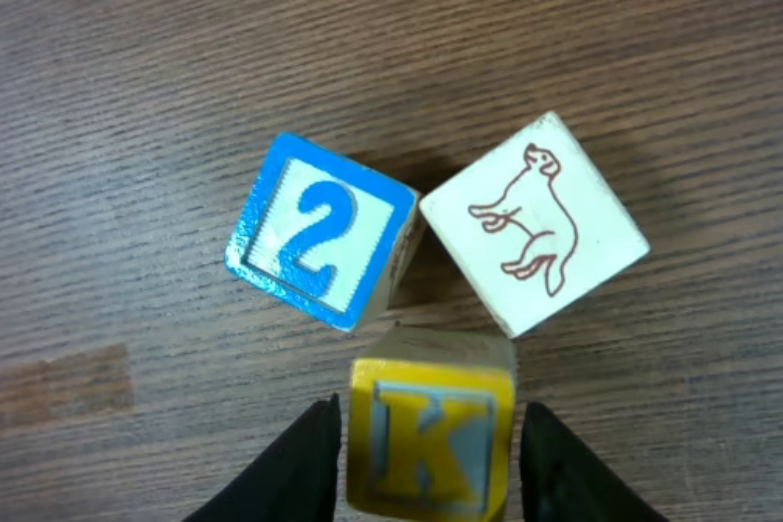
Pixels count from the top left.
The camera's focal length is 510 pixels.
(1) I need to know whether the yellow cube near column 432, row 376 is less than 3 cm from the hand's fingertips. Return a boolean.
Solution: True
